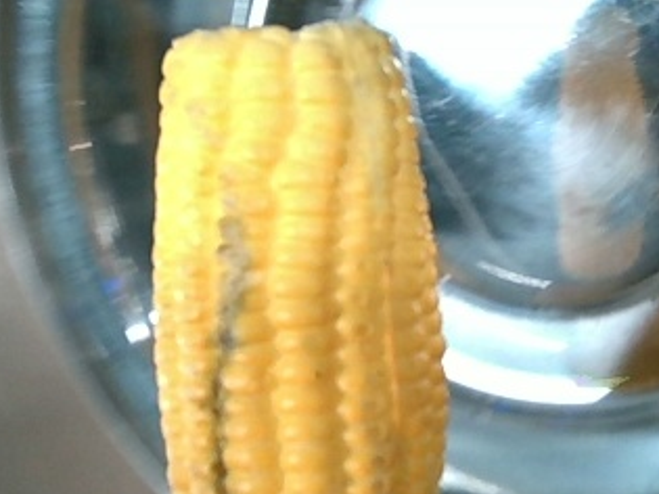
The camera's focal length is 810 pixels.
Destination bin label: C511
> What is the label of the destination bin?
Bin C511
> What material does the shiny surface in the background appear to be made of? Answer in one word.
Metal
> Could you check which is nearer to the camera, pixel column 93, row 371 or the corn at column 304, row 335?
the corn at column 304, row 335
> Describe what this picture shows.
A yellow ear of corn with a dark discolored streak is seen close up in front of a shiny, curved metal surface.
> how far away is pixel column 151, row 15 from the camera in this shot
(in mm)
~241 mm
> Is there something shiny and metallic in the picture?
Yes, there is a shiny metal surface in the background.
